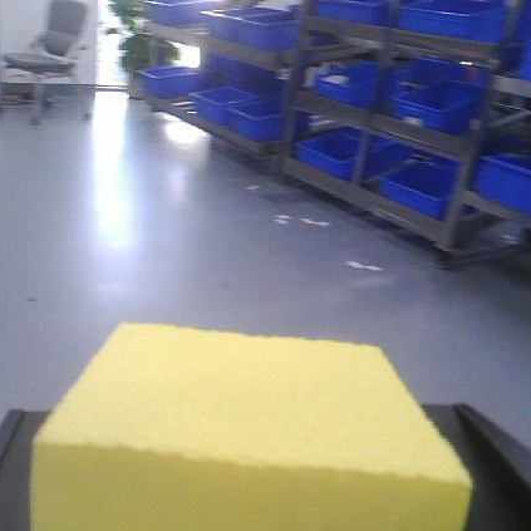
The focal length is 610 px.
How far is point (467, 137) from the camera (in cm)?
281.1
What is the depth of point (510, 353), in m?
2.206
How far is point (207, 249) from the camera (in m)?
2.802
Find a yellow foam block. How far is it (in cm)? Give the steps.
Position in the image: (245, 490)
Endpoints: (32, 462), (463, 462)
Size in pixels = 463 − 32 = 431 px
True size ≈ 5.5 cm
Depth = focal length × true size / size in pixels = 610 × 5.5 / 431 = 7.8 cm
